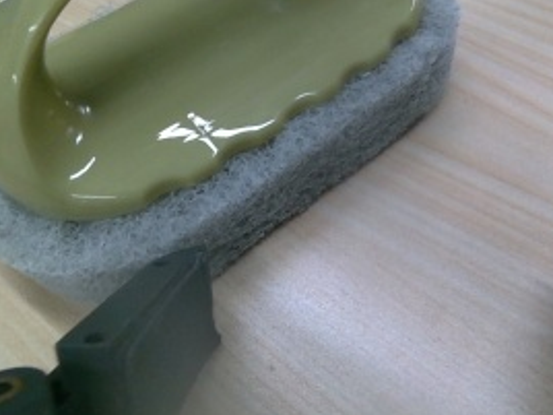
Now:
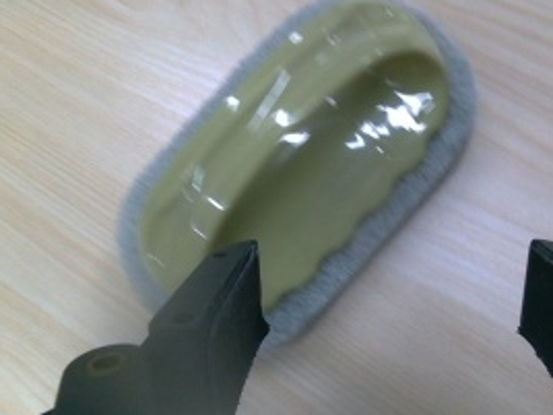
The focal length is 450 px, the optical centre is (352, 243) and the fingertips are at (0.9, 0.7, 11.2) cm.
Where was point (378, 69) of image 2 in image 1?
out of view
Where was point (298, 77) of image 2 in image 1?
out of view
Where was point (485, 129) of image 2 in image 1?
[465, 83]
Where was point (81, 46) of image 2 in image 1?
out of view
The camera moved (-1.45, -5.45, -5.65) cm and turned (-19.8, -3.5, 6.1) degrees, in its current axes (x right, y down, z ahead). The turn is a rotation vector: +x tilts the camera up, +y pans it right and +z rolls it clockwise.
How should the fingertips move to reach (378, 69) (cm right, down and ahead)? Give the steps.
Same point in image 1: out of view, so can't triangulate
Depth: about 14.1 cm
Right of the camera = (x - centre x) * depth / focal length = (378 - 352) * 14.1 / 450 = 0.8 cm
Down from the camera = (y - centre y) * depth / focal length = (69 - 243) * 14.1 / 450 = -5.5 cm
From the fingertips = (right, down, depth) - fingertips = (0.8, -5.5, 14.1) - (0.9, 0.7, 11.2) = (-0.1, -6.2, 2.9) cm
Would closing now pinch that exact spot? no
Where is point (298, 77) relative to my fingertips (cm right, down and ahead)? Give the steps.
Same point in image 1: out of view, so can't triangulate
Depth: about 14.1 cm
Right of the camera = (x - centre x) * depth / focal length = (298 - 352) * 14.1 / 450 = -1.7 cm
Down from the camera = (y - centre y) * depth / focal length = (77 - 243) * 14.1 / 450 = -5.2 cm
From the fingertips = (right, down, depth) - fingertips = (-1.7, -5.2, 14.1) - (0.9, 0.7, 11.2) = (-2.6, -5.9, 2.9) cm
Would closing now pinch that exact spot? no
